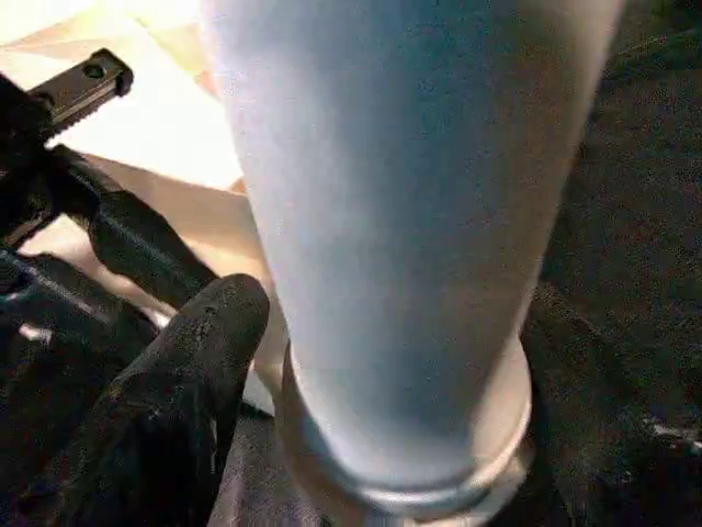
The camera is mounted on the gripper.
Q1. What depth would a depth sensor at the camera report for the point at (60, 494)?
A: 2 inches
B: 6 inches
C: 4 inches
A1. A

